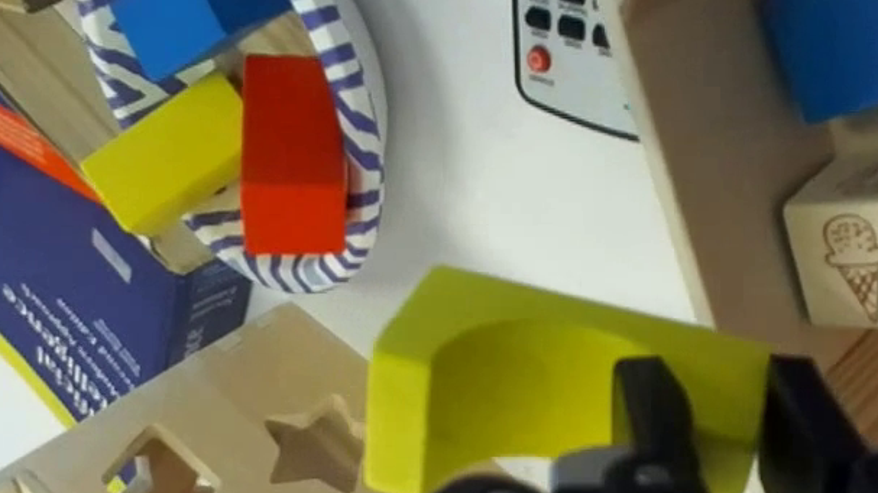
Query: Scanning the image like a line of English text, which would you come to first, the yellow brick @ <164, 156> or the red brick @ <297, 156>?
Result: the yellow brick
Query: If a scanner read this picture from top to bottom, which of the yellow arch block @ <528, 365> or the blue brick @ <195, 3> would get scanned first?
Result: the blue brick
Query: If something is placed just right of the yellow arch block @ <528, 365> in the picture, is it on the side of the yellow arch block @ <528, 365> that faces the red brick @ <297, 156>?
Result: no
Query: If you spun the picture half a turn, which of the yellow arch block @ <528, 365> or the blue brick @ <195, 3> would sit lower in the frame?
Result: the blue brick
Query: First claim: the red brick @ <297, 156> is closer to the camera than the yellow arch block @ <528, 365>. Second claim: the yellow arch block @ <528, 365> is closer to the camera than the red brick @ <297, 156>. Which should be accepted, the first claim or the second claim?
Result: the second claim
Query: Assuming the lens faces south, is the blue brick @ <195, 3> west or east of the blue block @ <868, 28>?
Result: east
